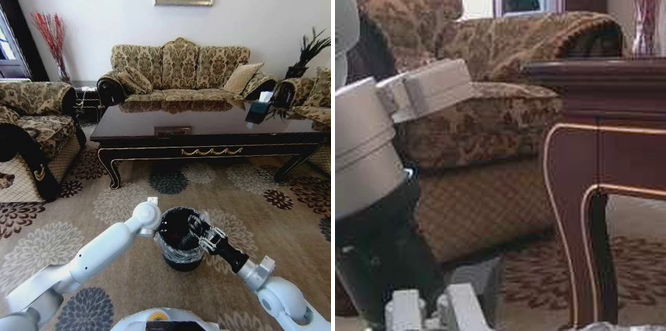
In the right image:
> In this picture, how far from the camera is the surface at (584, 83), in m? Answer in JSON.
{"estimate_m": 0.910}
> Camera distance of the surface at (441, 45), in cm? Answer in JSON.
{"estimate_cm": 200.6}
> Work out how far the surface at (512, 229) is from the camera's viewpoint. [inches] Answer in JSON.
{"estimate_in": 62.9}
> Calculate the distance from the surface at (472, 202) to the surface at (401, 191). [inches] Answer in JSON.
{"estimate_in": 45.3}
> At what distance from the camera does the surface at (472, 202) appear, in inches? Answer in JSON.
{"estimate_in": 58.2}
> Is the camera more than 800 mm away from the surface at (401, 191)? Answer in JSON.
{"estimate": false}
